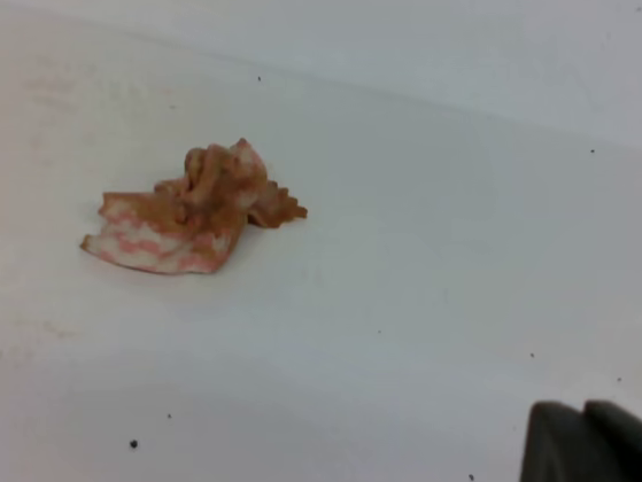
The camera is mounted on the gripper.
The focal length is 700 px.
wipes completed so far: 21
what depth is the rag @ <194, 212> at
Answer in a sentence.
Its depth is about 0.358 m.
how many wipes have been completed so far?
21 wipes
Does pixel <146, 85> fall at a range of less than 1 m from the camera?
Yep.
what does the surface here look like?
it's a plain, whitish surface with a few small dark specks scattered on it.
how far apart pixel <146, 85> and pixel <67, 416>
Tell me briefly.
Best guess: 0.314 m.
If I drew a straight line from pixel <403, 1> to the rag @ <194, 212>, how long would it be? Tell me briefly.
Approximately 0.304 m.
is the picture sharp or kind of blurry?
it's a bit soft and blurry overall, without much fine detail.
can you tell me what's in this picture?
a crumpled brown, pink and white piece of what looks like cloth lies on a pale speckled surface, with dark gripper tips poking in at the bottom right.
